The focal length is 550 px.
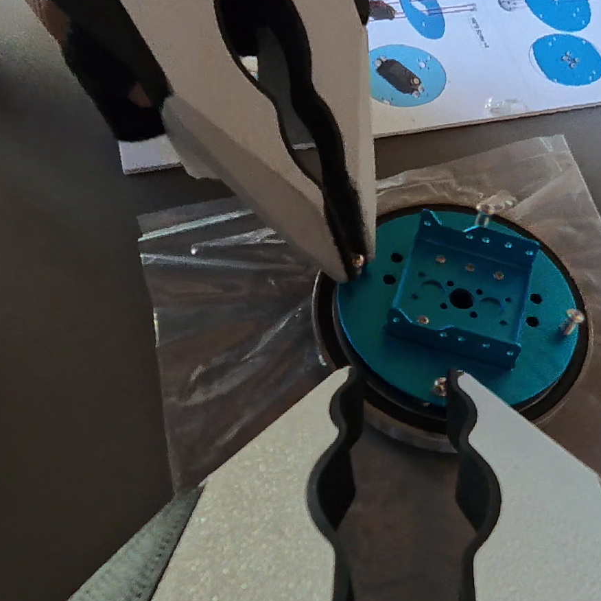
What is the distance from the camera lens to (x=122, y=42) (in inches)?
6.31

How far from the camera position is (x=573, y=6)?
29.6 cm

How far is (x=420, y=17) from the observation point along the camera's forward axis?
0.30m

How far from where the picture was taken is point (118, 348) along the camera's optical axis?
0.672 feet

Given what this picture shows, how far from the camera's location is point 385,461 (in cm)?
16.9

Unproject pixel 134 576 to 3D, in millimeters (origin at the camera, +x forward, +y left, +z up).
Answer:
(77, 23, -40)

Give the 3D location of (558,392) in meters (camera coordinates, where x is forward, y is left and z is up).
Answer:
(0.164, -0.083, -0.030)

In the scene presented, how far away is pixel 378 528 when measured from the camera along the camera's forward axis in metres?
0.16

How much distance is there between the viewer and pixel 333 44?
0.18m

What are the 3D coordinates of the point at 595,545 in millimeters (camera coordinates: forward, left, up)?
(69, -43, -36)

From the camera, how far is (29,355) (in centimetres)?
20.6

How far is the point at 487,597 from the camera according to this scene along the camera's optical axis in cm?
6.3

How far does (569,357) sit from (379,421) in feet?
0.21
